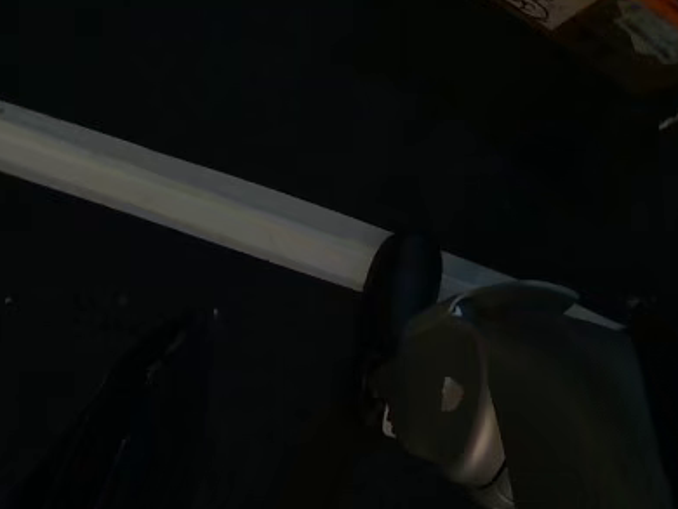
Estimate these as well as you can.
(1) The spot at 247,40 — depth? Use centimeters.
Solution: around 61.7 cm
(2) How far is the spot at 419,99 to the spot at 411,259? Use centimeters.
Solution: around 14.5 cm
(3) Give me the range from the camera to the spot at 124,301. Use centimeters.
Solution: around 61.5 cm
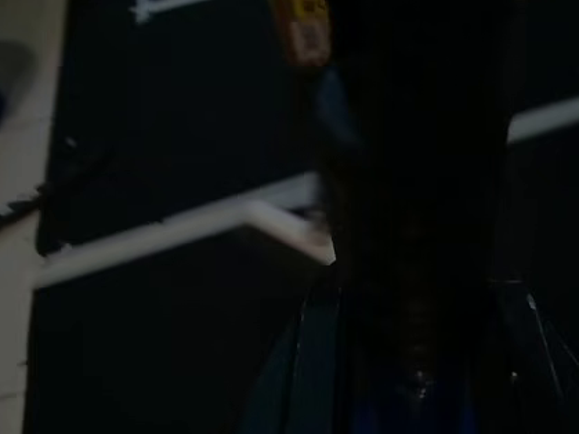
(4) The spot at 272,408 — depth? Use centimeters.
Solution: around 7.3 cm
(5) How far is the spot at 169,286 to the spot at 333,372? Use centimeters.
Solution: around 83.8 cm
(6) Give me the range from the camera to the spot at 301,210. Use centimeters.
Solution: around 91.3 cm
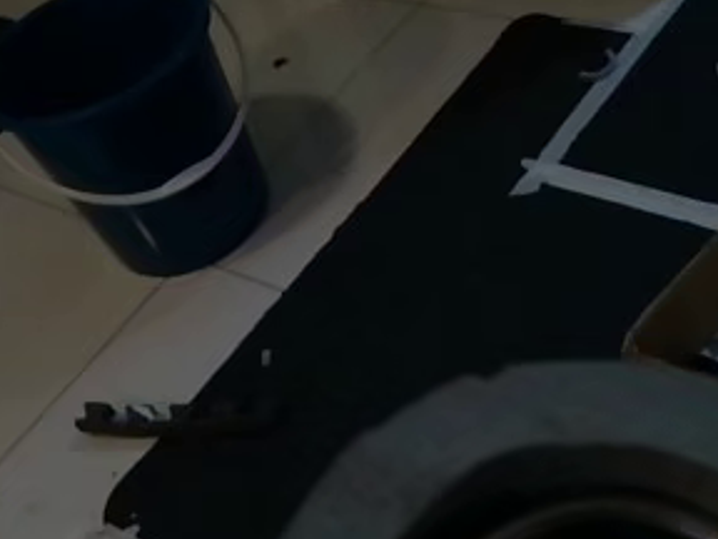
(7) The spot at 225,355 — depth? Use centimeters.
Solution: around 117.4 cm
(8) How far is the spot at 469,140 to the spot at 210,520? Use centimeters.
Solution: around 57.8 cm
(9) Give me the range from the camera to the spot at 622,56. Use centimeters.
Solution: around 133.1 cm
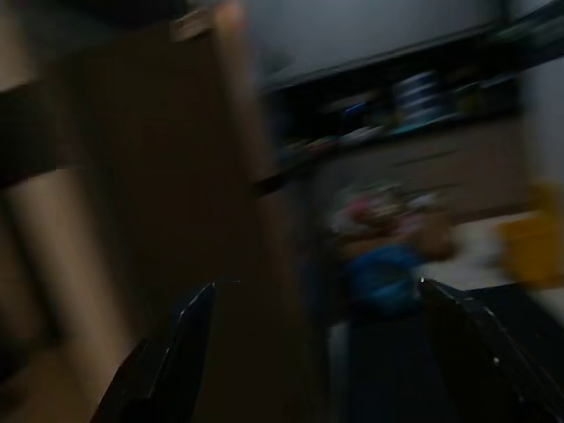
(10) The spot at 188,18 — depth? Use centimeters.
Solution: around 93.2 cm
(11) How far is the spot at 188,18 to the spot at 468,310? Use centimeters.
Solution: around 103.9 cm
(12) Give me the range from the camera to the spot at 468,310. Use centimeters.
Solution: around 8.9 cm
